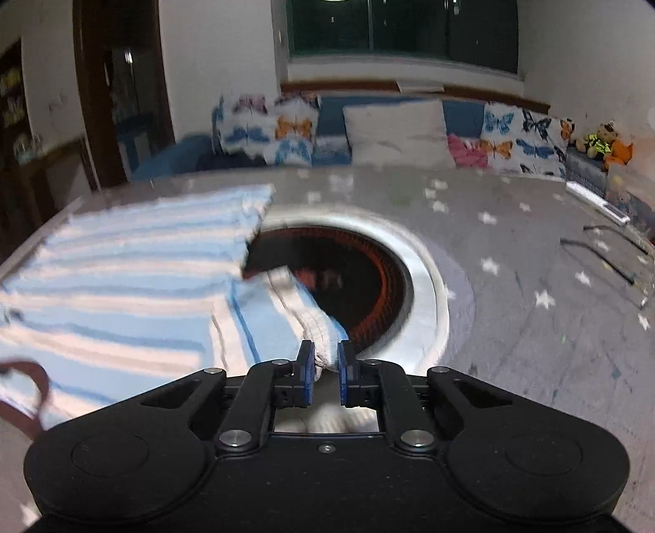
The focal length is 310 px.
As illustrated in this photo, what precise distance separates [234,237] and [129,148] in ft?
10.601

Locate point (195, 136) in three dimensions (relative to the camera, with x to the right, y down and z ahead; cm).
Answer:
(-79.1, -78.6, 163.8)

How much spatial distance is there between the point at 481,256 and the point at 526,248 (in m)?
0.074

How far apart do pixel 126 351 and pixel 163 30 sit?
2308mm

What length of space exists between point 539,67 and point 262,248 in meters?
2.809

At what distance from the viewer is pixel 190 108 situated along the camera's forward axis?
71.23 inches

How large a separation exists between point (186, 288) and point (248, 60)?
1963 millimetres

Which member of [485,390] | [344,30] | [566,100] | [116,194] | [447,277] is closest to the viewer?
[485,390]

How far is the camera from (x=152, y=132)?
2998 mm

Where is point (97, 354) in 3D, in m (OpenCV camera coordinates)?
(-0.194, 0.073, 0.201)

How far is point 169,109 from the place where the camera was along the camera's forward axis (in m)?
1.796

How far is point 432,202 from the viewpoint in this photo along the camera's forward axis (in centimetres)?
42.3

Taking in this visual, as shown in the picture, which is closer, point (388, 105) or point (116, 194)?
point (116, 194)

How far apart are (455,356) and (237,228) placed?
0.917 ft

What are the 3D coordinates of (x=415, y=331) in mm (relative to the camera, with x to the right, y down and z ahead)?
(69, 51, 235)

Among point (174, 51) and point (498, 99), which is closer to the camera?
point (174, 51)

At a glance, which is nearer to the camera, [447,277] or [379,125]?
[447,277]

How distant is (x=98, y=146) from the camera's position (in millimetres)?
1916

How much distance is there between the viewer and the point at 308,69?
6.742 feet

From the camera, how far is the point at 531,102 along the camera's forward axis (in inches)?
71.45

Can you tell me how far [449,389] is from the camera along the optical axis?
0.245 feet

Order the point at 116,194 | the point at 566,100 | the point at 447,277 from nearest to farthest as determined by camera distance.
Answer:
the point at 447,277 < the point at 116,194 < the point at 566,100

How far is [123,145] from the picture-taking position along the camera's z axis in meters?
2.494
